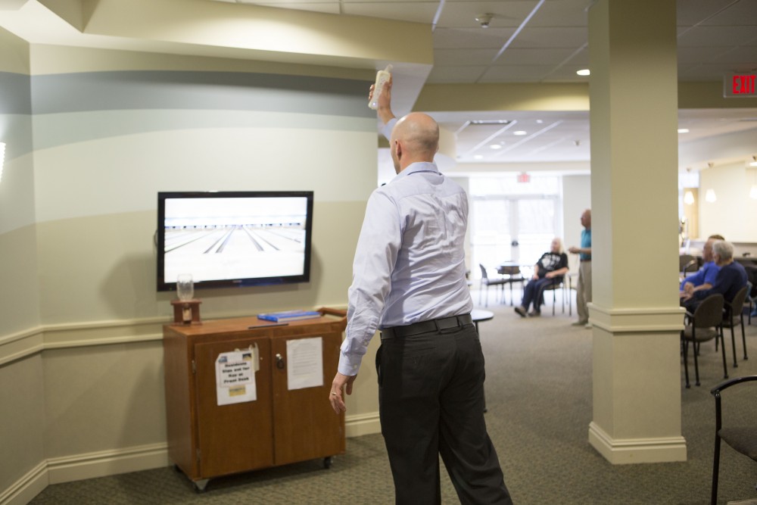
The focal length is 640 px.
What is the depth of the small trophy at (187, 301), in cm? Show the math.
Edge pixels: (186, 273), (186, 323)
True size ≈ 31.6 cm
Size in pixels = 323 − 273 = 50 px
Depth = focal length × true size ÷ size in pixels = 640 × 31.6 ÷ 50 = 404.5 cm
